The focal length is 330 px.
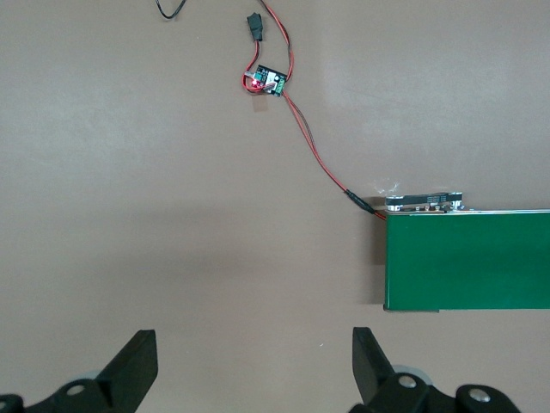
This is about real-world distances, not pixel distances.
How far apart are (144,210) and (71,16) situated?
0.33 metres

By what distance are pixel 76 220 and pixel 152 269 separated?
16.3 cm

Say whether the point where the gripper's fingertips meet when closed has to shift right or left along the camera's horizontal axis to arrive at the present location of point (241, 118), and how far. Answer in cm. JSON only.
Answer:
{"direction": "left", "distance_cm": 5.0}

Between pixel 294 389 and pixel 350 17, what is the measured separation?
0.65 metres

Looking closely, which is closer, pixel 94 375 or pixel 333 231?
pixel 333 231

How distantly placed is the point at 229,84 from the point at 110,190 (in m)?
0.28

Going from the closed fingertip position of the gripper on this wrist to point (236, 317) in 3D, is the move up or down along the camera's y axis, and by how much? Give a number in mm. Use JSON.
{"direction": "down", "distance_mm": 134}

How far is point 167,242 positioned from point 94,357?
11.14 inches

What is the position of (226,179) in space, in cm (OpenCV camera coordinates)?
(-8.7, -5.2, 56.6)

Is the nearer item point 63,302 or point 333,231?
point 333,231

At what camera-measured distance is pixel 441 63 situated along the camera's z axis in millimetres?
511

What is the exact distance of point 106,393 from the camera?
110 millimetres

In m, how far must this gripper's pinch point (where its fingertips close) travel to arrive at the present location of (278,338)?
0.48

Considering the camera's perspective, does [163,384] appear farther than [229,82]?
Yes

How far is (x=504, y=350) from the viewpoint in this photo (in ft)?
1.91

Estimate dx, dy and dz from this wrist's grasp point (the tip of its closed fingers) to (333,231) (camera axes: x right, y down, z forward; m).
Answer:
(0.105, -0.026, 0.404)

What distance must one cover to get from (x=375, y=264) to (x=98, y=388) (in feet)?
1.71

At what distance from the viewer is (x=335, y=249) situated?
0.57m

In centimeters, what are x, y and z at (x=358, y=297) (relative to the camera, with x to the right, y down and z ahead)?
(14.3, 15.3, 58.5)

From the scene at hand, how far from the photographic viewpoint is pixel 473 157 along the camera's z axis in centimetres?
53.1

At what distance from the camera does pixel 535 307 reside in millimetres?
493

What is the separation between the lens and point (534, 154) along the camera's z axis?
1.717 ft

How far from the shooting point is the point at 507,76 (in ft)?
1.66

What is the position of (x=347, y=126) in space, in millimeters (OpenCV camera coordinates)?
(113, -136, 537)

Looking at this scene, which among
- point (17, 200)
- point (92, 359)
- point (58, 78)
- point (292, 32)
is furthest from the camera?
point (92, 359)

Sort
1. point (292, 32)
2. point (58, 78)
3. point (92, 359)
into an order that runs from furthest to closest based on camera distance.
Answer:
point (92, 359) → point (58, 78) → point (292, 32)

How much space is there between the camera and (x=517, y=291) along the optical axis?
1.612 feet
